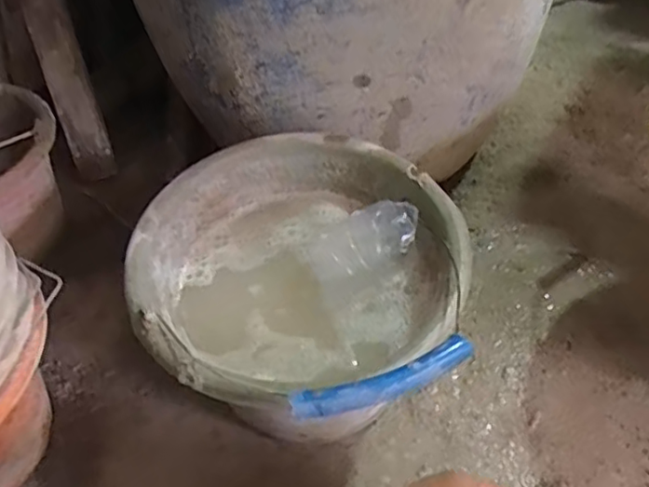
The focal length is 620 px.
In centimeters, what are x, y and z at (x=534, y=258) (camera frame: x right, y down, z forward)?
(25.0, 1.8, 73.5)

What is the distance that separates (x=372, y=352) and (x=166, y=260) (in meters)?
0.206

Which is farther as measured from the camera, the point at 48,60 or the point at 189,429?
the point at 48,60

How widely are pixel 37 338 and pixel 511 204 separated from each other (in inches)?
22.29

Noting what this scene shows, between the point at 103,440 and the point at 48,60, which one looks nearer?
the point at 103,440

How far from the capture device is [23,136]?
68.6 centimetres

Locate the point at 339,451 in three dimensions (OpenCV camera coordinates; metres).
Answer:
(0.014, 0.200, 0.596)

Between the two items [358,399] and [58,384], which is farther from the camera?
[58,384]

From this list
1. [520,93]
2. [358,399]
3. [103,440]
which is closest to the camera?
[358,399]

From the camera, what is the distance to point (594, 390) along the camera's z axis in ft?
2.032

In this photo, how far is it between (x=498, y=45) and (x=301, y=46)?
19.8 cm

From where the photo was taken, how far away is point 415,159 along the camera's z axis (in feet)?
2.313

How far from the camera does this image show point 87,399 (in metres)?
0.657

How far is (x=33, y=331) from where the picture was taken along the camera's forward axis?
51.0 centimetres

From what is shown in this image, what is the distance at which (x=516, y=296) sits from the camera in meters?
0.704

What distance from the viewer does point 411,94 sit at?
0.610 meters

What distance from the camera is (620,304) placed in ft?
2.248

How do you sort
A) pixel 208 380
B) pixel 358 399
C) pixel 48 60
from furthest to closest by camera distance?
pixel 48 60, pixel 208 380, pixel 358 399

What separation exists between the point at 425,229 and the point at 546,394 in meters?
0.225

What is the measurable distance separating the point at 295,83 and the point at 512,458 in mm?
411

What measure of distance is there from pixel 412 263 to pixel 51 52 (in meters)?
0.567

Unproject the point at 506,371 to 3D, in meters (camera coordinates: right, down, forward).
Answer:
(0.188, 0.132, 0.638)

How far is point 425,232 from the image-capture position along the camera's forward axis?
54.6cm
